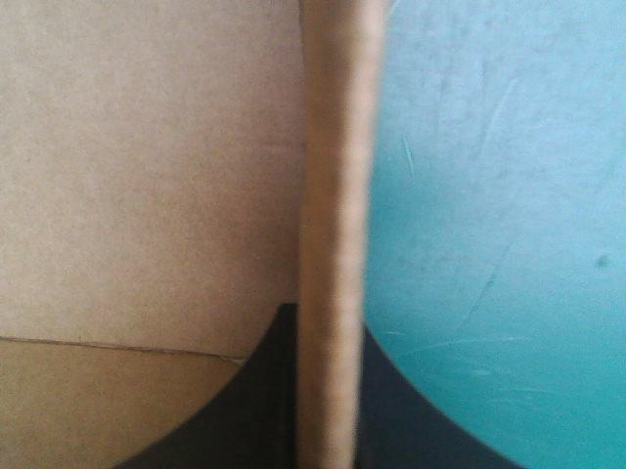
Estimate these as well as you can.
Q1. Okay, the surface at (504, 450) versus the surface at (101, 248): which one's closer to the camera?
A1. The surface at (101, 248).

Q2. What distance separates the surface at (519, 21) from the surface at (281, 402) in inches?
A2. I get 4.8 inches.

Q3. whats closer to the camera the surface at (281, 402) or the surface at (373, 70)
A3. The surface at (281, 402) is the nearer one.

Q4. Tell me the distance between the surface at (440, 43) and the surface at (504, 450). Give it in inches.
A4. Approximately 6.0 inches.

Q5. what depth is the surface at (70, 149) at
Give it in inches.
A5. Close to 6.0 inches.

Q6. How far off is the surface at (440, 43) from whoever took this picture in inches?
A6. I'd estimate 5.5 inches.

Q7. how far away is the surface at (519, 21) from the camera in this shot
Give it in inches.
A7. 5.4 inches.

